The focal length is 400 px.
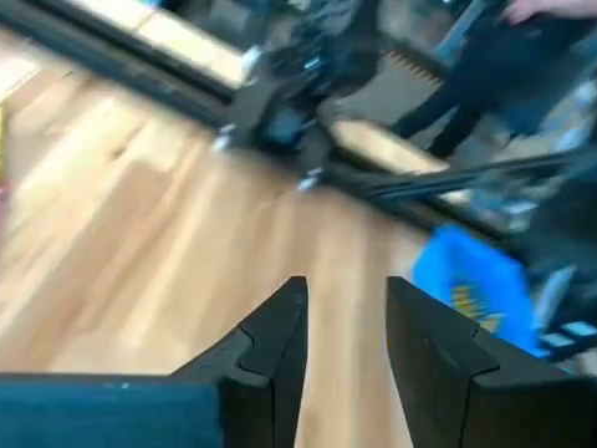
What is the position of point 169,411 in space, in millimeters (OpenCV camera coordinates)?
(-11, 16, 34)

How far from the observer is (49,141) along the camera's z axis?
14.16 inches

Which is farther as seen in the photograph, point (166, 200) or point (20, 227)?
point (166, 200)

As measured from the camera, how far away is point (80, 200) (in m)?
0.34

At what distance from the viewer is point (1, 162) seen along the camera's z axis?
328 mm

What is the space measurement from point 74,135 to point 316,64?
0.24 meters

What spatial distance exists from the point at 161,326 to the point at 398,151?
448 mm

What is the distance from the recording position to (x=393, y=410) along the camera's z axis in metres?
0.35

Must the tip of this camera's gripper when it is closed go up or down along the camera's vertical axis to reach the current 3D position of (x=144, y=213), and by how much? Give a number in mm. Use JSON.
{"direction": "up", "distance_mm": 29}

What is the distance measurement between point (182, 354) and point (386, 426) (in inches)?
7.14

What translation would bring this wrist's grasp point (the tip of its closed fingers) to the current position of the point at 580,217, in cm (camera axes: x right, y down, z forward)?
(18.5, -2.5, 16.6)

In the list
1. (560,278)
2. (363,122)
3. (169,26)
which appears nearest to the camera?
(560,278)

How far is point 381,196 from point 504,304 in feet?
0.61

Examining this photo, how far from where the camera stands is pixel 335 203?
48.5 centimetres

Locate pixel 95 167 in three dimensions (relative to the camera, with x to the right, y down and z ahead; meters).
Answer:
(-0.181, -0.050, 0.365)

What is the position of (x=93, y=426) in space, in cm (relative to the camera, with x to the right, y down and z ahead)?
(-1.8, 1.7, 3.5)

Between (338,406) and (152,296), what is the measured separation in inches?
6.88

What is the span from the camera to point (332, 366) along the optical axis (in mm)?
350

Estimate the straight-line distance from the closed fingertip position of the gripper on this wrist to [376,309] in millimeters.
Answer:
319

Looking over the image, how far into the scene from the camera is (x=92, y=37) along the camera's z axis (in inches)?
17.66

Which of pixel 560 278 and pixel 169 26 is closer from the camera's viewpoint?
pixel 560 278

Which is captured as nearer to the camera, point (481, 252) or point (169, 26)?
point (481, 252)

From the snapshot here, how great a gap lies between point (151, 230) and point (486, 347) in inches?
12.89

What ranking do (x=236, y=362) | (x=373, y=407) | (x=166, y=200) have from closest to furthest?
(x=236, y=362) → (x=373, y=407) → (x=166, y=200)

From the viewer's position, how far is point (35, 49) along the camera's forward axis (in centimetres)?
41.6

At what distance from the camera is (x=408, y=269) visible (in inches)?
18.65

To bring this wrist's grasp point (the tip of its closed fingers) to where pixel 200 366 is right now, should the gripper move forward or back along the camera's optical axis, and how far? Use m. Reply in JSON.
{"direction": "back", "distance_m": 0.048}
